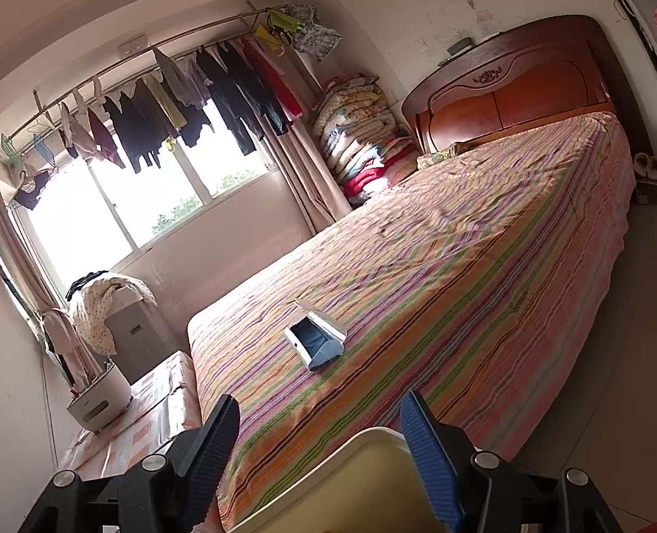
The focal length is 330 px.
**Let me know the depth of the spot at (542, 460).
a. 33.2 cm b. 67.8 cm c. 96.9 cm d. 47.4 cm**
d. 47.4 cm

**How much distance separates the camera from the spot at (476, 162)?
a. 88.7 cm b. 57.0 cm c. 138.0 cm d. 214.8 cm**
c. 138.0 cm

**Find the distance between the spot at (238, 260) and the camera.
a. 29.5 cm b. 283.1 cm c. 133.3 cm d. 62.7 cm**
b. 283.1 cm

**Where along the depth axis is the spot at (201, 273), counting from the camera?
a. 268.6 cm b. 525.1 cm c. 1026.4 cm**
a. 268.6 cm

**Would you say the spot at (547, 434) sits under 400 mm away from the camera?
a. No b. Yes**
a. No

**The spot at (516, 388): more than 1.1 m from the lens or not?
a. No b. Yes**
a. No

